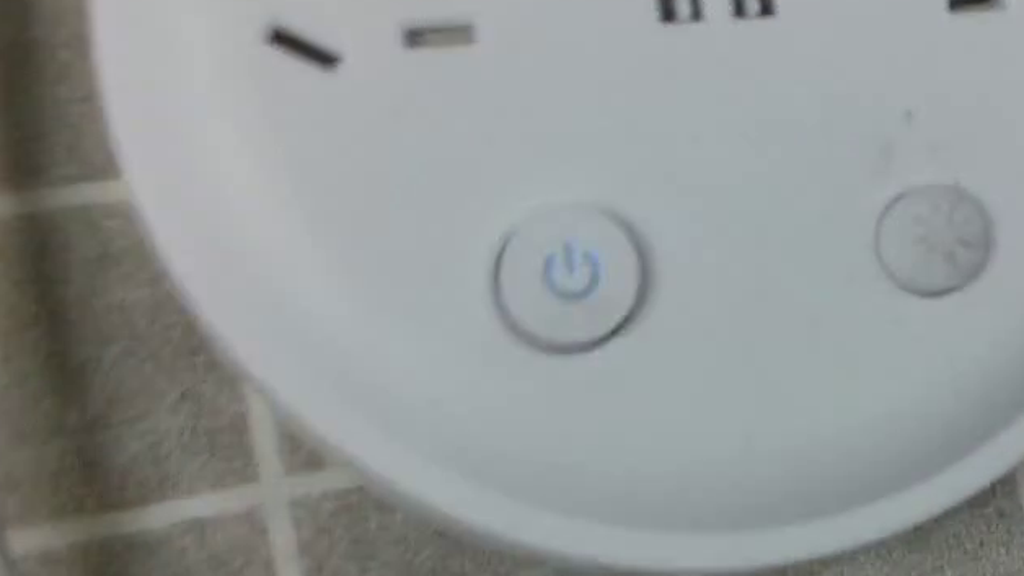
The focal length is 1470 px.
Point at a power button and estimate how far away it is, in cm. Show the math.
Pixel: (569, 278)
Edge pixels: (496, 302), (639, 257)
Size in the image = √((639 − 496)² + (302 − 257)²) = 150 px
True size ≈ 1.7 cm
Depth = focal length × true size ÷ size in the image = 1470 × 1.7 ÷ 150 = 16.7 cm
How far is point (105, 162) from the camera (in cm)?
18.1
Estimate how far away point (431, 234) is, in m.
0.159
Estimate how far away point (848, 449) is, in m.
0.169
